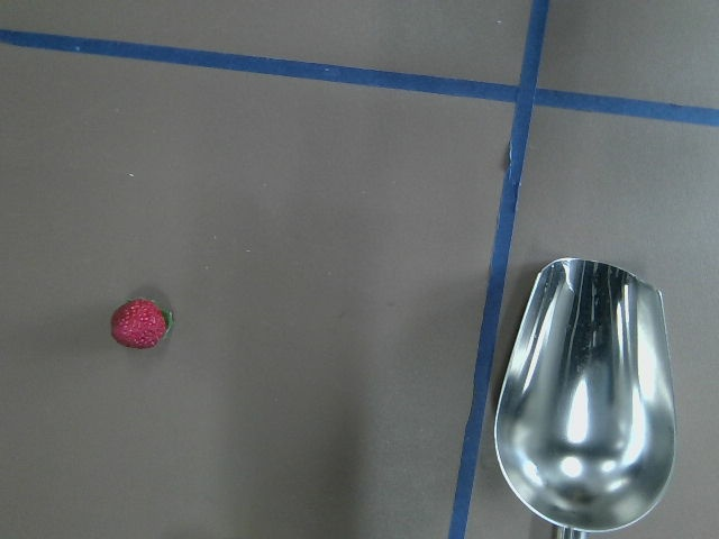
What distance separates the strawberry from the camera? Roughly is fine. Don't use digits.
thirty-two centimetres

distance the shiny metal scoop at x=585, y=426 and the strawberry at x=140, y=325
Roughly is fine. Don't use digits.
twenty-seven centimetres

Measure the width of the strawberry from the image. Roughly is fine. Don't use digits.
three centimetres

